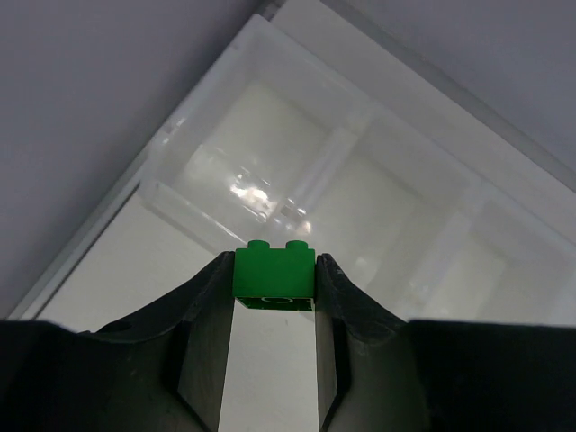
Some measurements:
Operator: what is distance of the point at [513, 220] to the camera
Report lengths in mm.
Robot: About 309 mm.
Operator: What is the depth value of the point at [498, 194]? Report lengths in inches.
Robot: About 12.0 in.
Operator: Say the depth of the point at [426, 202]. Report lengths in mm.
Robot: About 375 mm.
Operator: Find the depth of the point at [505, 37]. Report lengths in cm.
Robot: About 33.3 cm.
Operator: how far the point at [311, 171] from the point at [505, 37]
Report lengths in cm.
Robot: About 23.7 cm.
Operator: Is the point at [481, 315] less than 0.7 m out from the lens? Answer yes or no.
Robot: Yes.
